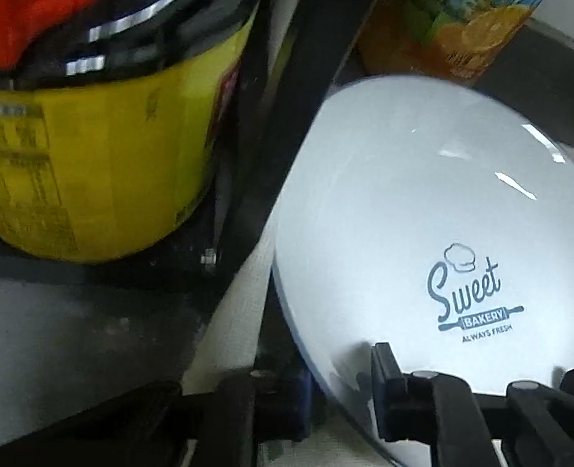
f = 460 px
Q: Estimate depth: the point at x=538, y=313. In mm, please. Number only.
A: 200
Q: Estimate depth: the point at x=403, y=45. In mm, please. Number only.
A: 240
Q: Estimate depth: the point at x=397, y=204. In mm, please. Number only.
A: 206
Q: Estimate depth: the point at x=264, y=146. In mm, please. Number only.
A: 103
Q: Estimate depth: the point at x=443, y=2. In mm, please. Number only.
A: 208
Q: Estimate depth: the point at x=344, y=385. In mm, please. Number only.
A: 142
